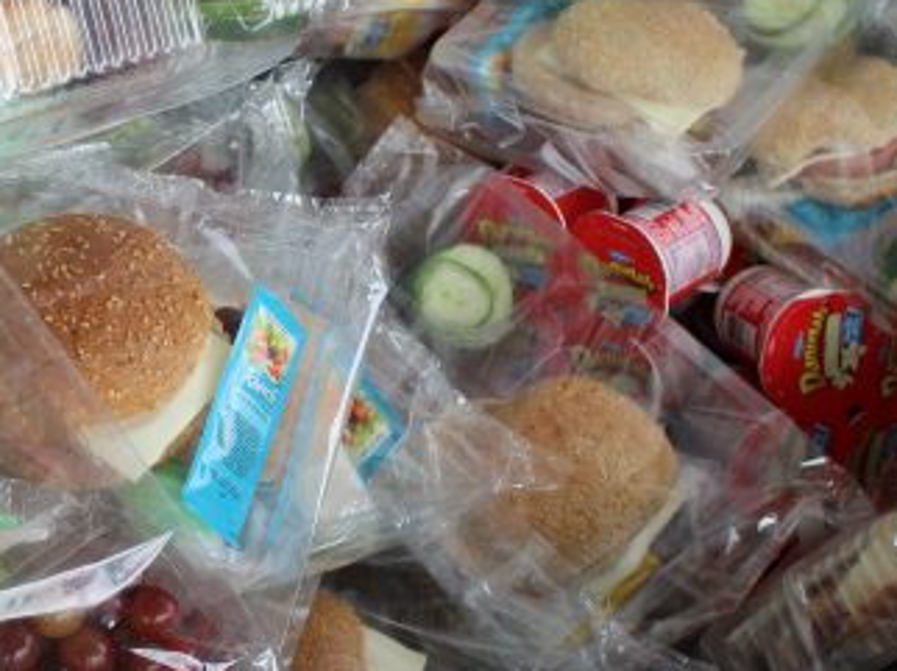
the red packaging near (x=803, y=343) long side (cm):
7.9
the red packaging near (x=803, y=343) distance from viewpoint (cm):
87.2
